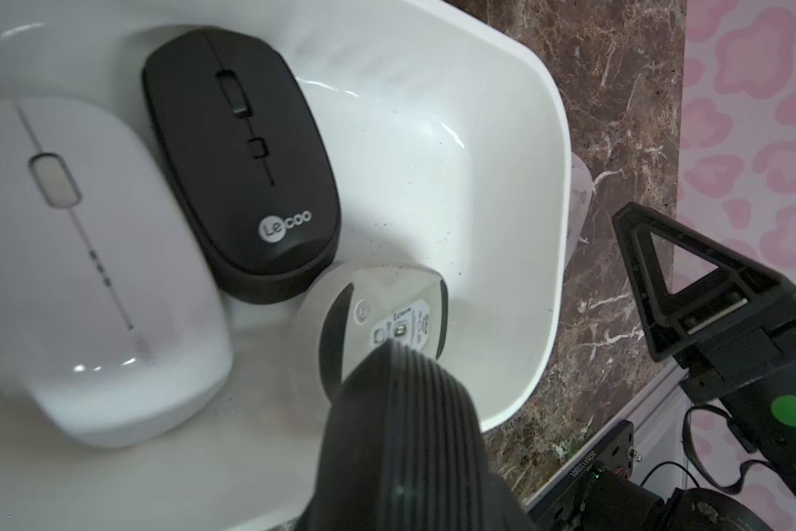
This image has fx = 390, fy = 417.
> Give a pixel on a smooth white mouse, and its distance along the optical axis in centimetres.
[61, 262], 11.5 centimetres
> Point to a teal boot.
I don't see any teal boot in this image.
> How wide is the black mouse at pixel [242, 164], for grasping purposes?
Around 5.7 centimetres across.
